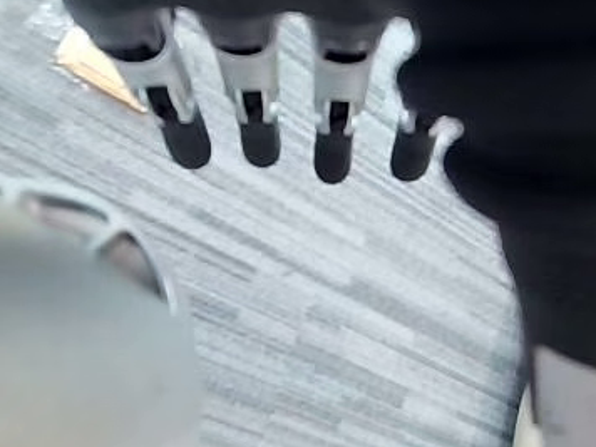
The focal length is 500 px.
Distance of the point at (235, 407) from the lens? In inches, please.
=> 23.7 inches.
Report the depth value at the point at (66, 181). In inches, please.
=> 22.9 inches.
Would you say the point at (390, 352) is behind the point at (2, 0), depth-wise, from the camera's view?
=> Yes.
